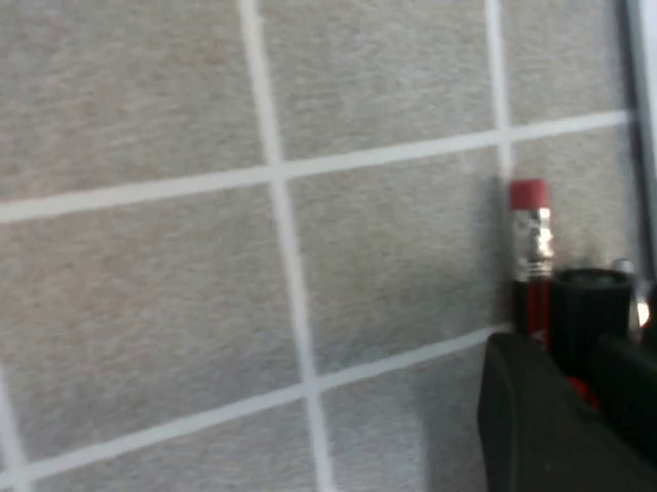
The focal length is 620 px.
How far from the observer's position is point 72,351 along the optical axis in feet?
0.31

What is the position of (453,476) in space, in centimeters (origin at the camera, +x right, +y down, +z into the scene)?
(2.6, 4.5, 12.7)

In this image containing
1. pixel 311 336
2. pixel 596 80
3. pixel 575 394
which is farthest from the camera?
pixel 596 80

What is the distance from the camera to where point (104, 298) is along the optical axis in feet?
0.31

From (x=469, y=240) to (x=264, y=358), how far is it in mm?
47

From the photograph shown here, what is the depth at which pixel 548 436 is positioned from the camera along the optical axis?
0.08 metres

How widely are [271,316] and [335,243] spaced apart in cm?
1.7

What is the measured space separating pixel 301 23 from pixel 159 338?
57 millimetres

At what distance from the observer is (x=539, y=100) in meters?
0.13

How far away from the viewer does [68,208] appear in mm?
92

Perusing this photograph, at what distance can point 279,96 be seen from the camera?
4.08 inches

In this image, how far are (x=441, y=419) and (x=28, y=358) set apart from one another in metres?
0.08

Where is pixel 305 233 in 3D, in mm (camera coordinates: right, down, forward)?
(-3, -4, 108)

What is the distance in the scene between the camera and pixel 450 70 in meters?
0.12

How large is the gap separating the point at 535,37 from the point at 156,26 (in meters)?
0.07

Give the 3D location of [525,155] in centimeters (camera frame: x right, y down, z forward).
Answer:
(4.1, -2.0, 12.6)

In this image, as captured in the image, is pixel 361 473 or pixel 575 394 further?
pixel 361 473

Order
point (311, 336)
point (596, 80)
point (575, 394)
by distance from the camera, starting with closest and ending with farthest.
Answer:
point (575, 394), point (311, 336), point (596, 80)

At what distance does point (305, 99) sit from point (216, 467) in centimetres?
6.4

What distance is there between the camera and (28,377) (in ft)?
0.30

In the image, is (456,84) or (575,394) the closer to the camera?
(575,394)

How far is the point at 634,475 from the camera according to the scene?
0.07m

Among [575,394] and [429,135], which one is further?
[429,135]
